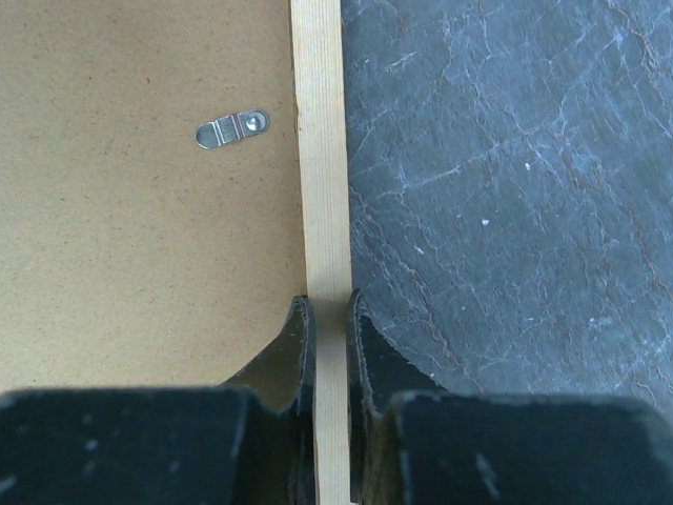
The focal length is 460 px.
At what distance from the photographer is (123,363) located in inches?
5.91

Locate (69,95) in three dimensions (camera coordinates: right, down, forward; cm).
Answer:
(-7.9, -4.7, 13.4)

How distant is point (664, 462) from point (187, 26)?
0.150 meters

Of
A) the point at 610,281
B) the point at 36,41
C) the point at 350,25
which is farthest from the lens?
the point at 610,281

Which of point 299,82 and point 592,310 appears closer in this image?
point 299,82

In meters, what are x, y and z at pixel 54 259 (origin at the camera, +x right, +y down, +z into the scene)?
(-0.088, 0.002, 0.141)

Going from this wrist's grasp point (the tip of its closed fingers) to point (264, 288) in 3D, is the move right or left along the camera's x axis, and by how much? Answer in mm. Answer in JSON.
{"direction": "left", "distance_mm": 24}

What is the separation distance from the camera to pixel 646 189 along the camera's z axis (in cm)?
17.7

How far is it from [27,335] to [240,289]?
0.222 ft

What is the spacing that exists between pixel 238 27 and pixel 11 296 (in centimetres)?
10.9

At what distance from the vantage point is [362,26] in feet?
0.498

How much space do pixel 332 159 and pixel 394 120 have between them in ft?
0.107

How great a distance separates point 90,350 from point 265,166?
0.271ft

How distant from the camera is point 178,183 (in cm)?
14.3

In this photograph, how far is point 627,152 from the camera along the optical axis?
6.82 inches

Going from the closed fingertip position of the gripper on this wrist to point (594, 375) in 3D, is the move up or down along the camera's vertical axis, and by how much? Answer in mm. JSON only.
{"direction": "down", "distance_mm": 34}

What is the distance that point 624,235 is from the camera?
0.587 ft

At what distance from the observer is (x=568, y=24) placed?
16.2 centimetres

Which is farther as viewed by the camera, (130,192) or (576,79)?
(576,79)

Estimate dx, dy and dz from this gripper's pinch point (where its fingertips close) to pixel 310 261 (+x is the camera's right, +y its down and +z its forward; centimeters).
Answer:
(-0.7, -1.4, -0.7)

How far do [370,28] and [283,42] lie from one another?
0.103 ft

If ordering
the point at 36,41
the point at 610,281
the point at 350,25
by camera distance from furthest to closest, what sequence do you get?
the point at 610,281 > the point at 350,25 > the point at 36,41

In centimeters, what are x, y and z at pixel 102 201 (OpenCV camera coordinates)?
(-7.2, -1.6, 14.0)

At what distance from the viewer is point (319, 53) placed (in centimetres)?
13.6

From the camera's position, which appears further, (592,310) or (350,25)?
(592,310)

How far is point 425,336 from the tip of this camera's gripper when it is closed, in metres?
0.045

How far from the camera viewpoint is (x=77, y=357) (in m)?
0.147
